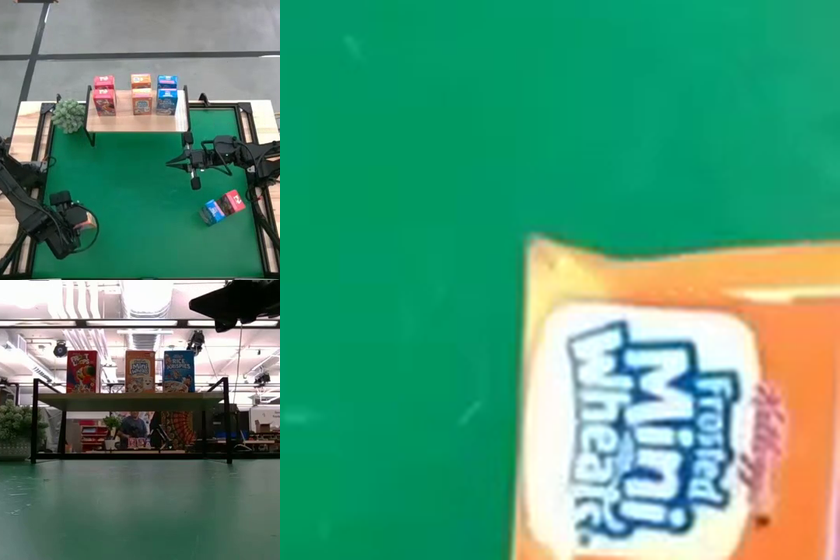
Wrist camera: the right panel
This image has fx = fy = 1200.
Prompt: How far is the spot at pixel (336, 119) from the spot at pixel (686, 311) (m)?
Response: 0.150 m

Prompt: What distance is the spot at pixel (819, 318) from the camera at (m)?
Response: 0.105 m

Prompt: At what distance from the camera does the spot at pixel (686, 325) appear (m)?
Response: 0.106 m

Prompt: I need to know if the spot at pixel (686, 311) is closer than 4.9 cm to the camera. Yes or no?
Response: no

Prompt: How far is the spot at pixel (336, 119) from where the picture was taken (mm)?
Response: 241 mm

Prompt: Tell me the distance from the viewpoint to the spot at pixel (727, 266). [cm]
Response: 10.8 cm

